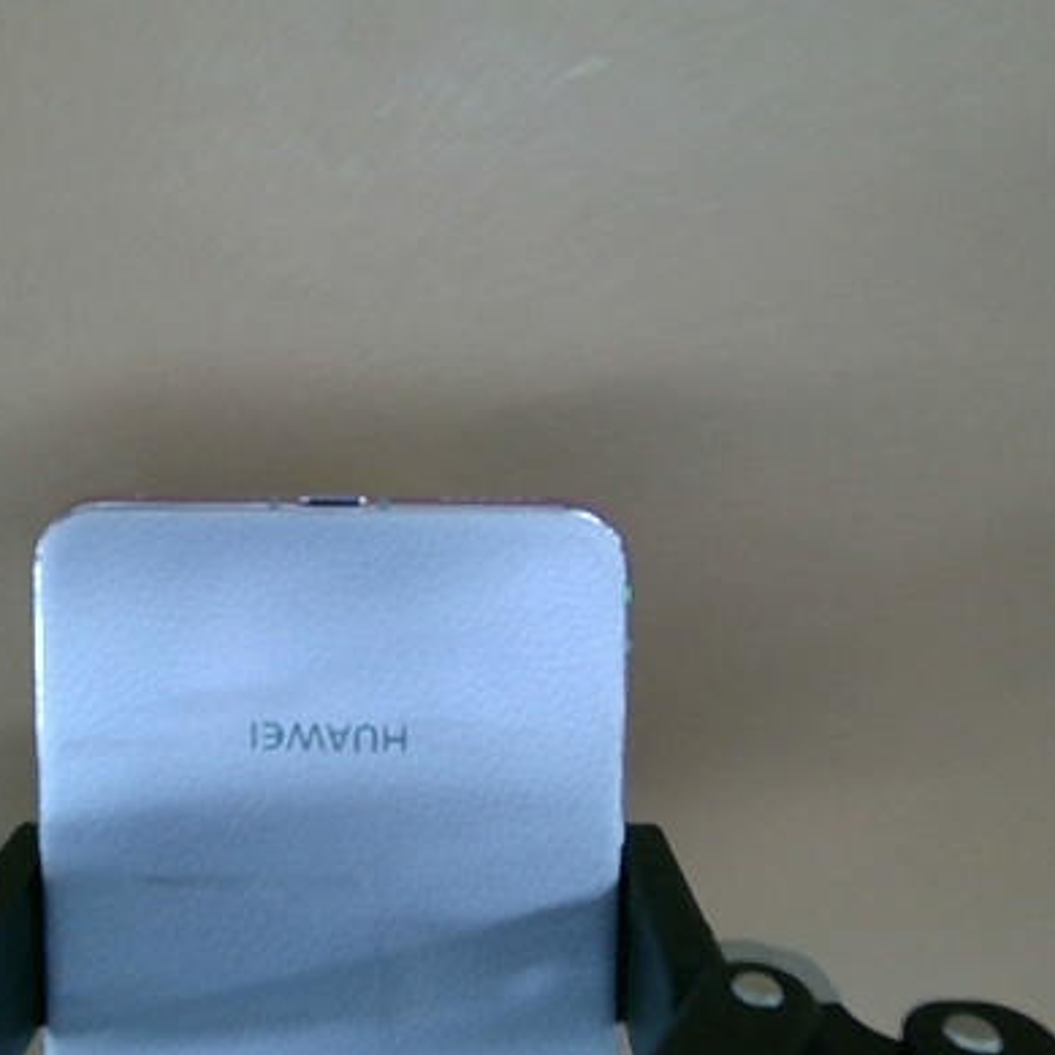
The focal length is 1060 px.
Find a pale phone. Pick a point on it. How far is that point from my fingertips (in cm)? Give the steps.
Where the fingertips would meet: at (338, 862), depth ≈ 16.4 cm
Pale phone: at (332, 717), depth ≈ 13.2 cm
Ahead = object depth - fingertip depth = 13.2 - 16.4 = -3.2 cm
Right of the fingertips ≈ 0.1 cm
Down from the fingertips ≈ -3.1 cm
Distance = √(ahead² + right² + down²) = √((-3.2)² + 0.1² + (-3.1)²) = 4.5 cm
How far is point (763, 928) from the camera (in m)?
0.231
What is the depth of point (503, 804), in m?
0.132
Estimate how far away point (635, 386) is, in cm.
20.8
